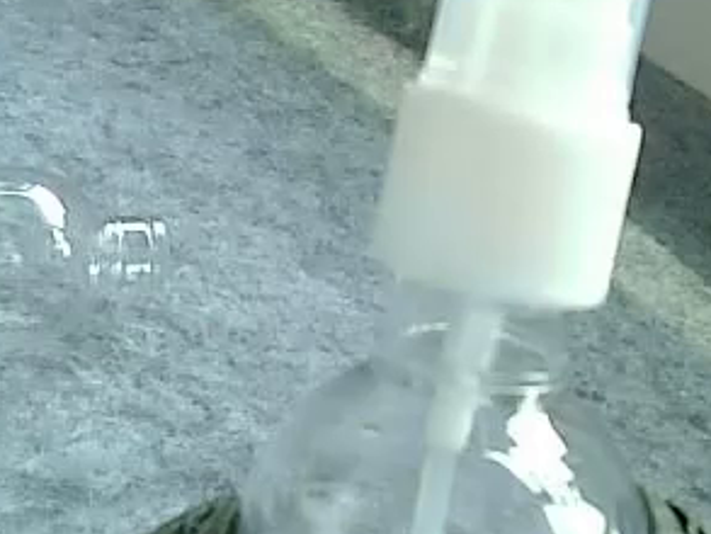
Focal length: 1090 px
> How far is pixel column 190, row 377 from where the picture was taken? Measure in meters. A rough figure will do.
0.27 m
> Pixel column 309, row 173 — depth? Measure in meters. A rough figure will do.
0.34 m
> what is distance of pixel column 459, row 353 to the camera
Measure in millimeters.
108 mm
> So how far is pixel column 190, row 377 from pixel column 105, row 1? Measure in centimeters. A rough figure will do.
17 cm
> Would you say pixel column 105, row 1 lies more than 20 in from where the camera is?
no
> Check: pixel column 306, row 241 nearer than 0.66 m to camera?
yes
